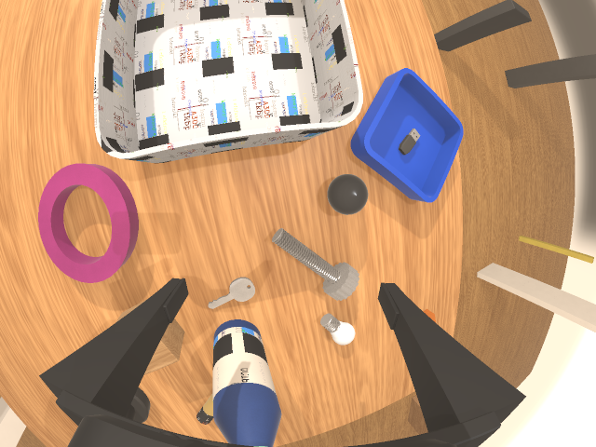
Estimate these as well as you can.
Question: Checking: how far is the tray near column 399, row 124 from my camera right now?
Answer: The camera is 0.264 meters from the tray near column 399, row 124.

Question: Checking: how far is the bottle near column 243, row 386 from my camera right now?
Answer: The camera is 0.164 meters from the bottle near column 243, row 386.

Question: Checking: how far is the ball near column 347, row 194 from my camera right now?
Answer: The camera is 0.225 meters from the ball near column 347, row 194.

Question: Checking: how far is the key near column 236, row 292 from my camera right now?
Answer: The camera is 0.251 meters from the key near column 236, row 292.

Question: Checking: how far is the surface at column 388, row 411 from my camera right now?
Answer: The camera is 1.717 meters from the surface at column 388, row 411.

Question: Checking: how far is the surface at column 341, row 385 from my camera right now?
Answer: The camera is 0.322 meters from the surface at column 341, row 385.

